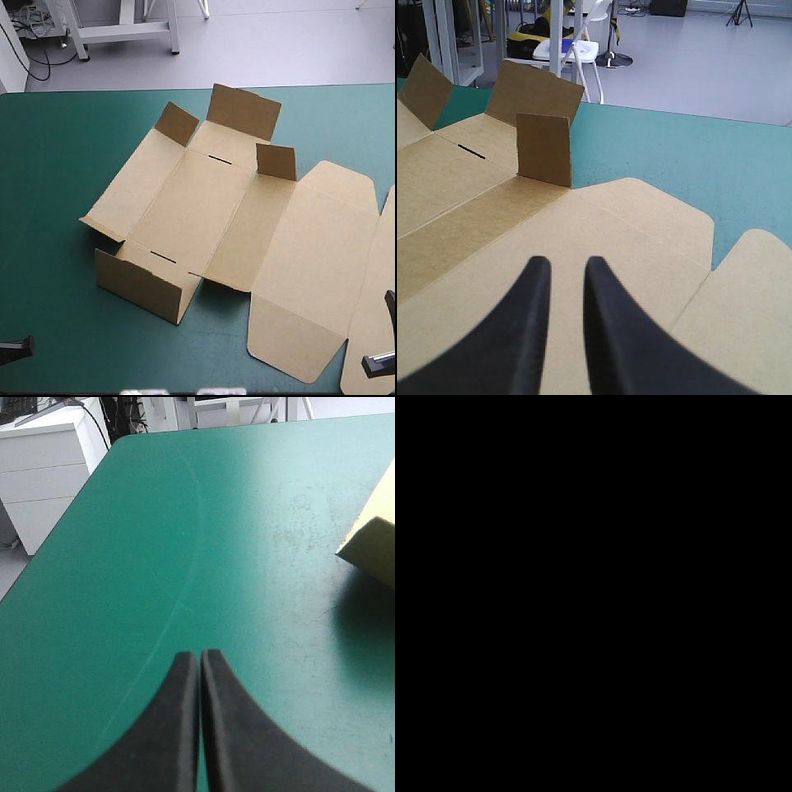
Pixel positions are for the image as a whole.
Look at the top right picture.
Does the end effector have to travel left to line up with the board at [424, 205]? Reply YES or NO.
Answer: YES
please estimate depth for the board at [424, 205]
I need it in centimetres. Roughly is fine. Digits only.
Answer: 48
